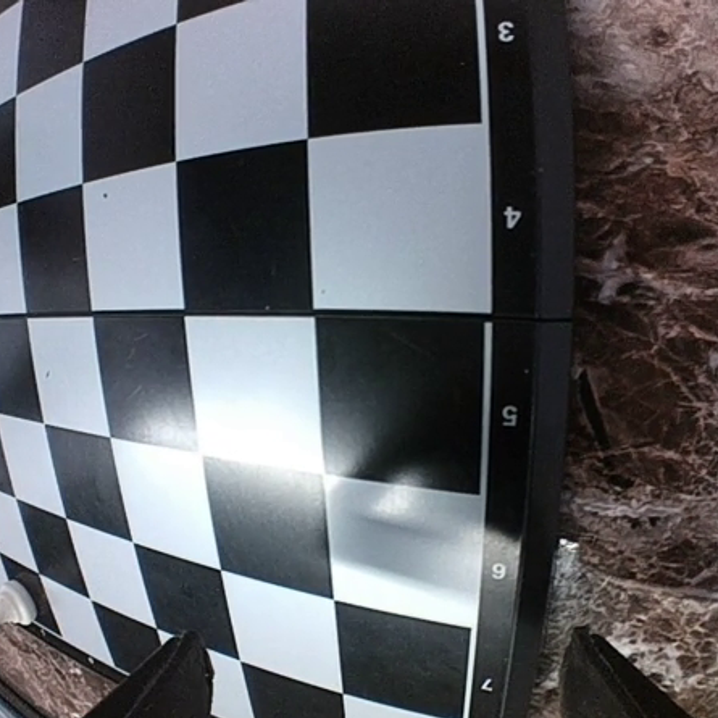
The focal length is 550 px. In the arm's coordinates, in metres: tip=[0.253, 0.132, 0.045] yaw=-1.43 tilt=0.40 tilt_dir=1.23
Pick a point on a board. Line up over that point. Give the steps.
Board: at (228, 258)
Going straight down, the gripper lands at: (418, 611)
Error right in the image ~ -0.040 m
Error up in the image ~ 0.072 m
Image right, in the arm's axes = (cos(yaw), sin(yaw)) = (cos(-1.43), sin(-1.43)) = (0.140, -0.990)
Image up, in the arm's axes = (-sin(yaw), cos(yaw)) = (0.990, 0.140)
Move = error right * image right + error up * image up = -0.040 * (0.140, -0.990) + 0.072 * (0.990, 0.140) = (0.066, 0.050) m
Goal = tip + move = (0.253, 0.132) + (0.066, 0.050) = (0.319, 0.182) m
Distance to move = sqrt(0.066**2 + 0.050**2) = 0.083 m
Lined up already (within 0.02 m)? 0.083 >= 0.02, so no
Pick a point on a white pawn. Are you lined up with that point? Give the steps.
White pawn: at (13, 609)
Going straight down, the gripper lands at: (418, 611)
Error right in the image ~ -0.163 m
Error up in the image ~ -0.054 m
Image right, in the arm's axes = (cos(yaw), sin(yaw)) = (cos(-1.43), sin(-1.43)) = (0.140, -0.990)
Image up, in the arm's axes = (-sin(yaw), cos(yaw)) = (0.990, 0.140)
Move = error right * image right + error up * image up = -0.163 * (0.140, -0.990) + (-0.054) * (0.990, 0.140) = (-0.076, 0.154) m
Goal = tip + move = (0.253, 0.132) + (-0.076, 0.154) = (0.177, 0.286) m
Distance to move = sqrt((-0.076)**2 + 0.154**2) = 0.172 m
Lined up (within 0.02 m)? 0.172 >= 0.02, so no
